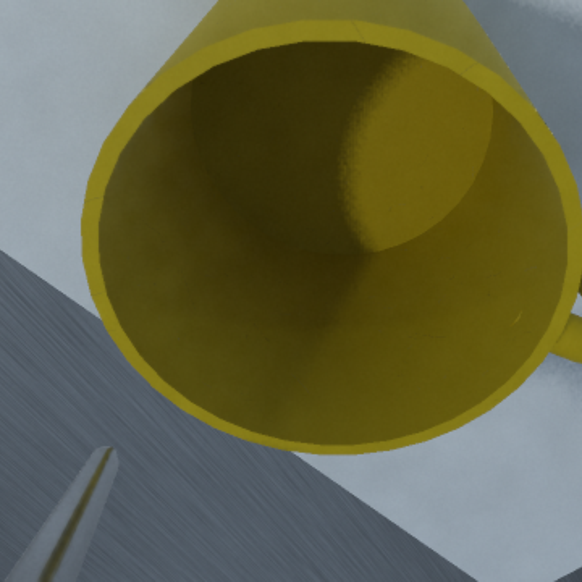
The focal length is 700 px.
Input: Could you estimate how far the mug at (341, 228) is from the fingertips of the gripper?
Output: 9.2 centimeters
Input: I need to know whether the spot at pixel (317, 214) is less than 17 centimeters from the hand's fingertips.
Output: Yes
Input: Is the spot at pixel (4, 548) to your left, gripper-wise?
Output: Yes
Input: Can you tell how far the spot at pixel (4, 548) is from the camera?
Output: 30.3 centimeters
